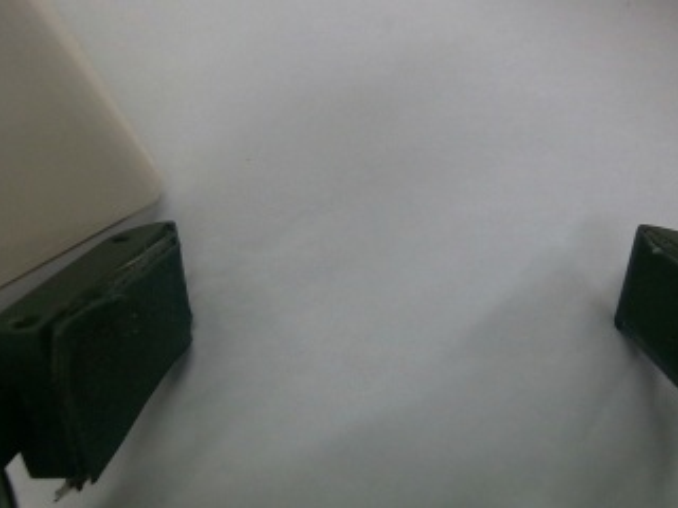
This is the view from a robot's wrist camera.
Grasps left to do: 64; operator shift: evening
[request] Compute the depth of point (479, 261) in camera coordinates. [cm] Use a full sentence.
[reply] The depth of point (479, 261) is 10.1 cm.
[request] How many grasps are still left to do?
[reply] There are 64 grasps left to do.
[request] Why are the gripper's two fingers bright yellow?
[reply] They aren't yellow; both gripper fingers are black or very dark.
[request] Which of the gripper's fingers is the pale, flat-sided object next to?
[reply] The pale object is next to the left finger of the gripper.
[request] I need to know which of the spot at (9, 159) and point (382, 83) is farther from the camera. Use a full sentence.
[reply] Between point (382, 83) and the spot at (9, 159), the one that lies farther from the camera is point (382, 83).
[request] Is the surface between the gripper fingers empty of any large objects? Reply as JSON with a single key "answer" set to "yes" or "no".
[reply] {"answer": "yes"}
